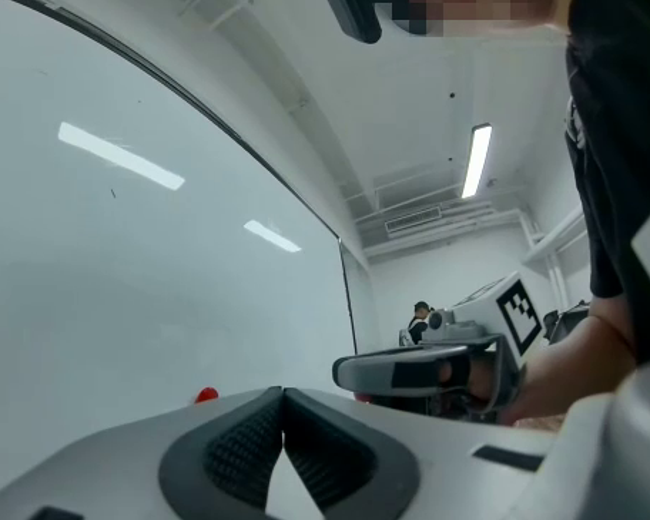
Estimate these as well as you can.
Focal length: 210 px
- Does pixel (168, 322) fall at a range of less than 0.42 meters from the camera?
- Yep
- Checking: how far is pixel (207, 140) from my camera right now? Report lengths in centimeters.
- Pixel (207, 140) sits about 33.2 centimeters away.
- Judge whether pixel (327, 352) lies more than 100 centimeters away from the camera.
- Nope
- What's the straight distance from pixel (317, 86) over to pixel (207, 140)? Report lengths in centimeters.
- About 209.2 centimeters apart.
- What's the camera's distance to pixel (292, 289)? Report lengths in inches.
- Around 18.9 inches.
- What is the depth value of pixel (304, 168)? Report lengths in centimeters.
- Maybe 210.5 centimeters.
